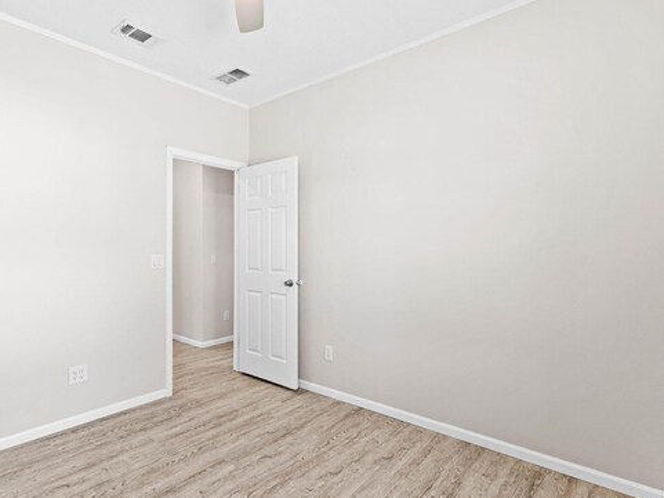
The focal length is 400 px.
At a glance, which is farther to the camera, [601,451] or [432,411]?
[432,411]

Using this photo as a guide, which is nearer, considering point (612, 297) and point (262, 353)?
point (612, 297)

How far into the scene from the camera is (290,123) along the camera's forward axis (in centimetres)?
368

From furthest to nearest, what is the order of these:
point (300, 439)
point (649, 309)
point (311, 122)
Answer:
point (311, 122), point (300, 439), point (649, 309)

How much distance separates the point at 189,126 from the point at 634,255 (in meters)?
3.24

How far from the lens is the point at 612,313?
2.25 m

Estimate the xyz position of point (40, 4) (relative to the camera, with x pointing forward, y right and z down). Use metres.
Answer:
(2.30, -1.74, -1.46)

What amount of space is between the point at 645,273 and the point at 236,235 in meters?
3.09

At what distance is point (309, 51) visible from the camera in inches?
118

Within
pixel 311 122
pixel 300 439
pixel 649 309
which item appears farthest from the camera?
pixel 311 122

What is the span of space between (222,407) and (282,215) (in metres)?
1.68

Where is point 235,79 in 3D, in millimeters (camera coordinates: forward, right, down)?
(3391, -830, -1431)

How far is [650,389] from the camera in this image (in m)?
2.15

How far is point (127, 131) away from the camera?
302cm

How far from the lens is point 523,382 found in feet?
8.20

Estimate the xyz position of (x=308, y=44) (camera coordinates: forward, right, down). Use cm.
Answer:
(289, -18, -144)

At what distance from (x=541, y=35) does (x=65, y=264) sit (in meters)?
3.33

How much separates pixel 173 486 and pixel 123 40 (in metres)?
2.86

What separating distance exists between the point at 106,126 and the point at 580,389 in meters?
3.52

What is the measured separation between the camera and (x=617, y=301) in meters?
2.23

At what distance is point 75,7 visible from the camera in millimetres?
2341

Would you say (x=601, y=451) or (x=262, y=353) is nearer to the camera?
(x=601, y=451)

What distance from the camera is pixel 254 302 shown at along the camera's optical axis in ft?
12.5
